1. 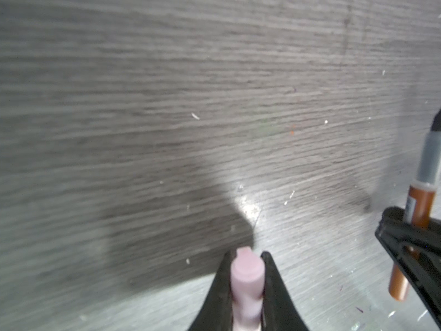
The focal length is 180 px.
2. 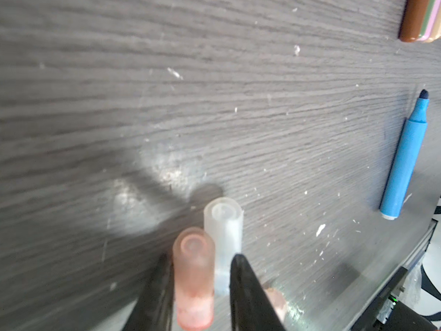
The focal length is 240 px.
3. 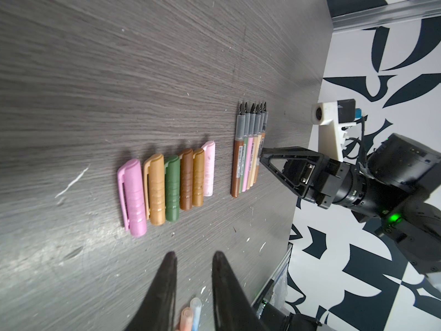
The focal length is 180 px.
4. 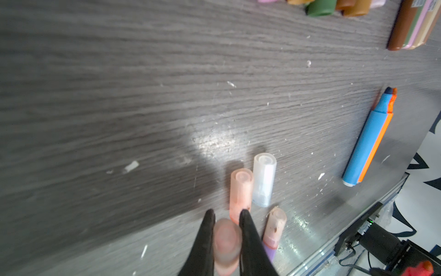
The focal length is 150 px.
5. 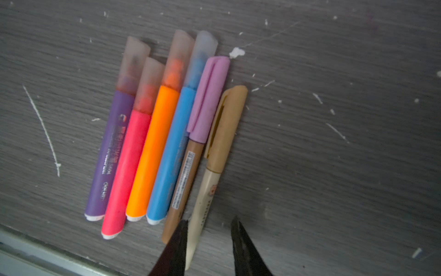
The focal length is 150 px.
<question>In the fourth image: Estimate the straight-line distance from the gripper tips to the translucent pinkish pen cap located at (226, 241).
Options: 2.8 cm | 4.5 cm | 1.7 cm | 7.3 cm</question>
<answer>1.7 cm</answer>
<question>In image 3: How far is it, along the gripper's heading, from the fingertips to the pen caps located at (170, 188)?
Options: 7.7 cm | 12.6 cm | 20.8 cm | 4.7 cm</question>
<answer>7.7 cm</answer>
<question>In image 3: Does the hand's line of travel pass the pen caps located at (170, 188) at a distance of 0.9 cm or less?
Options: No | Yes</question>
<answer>No</answer>
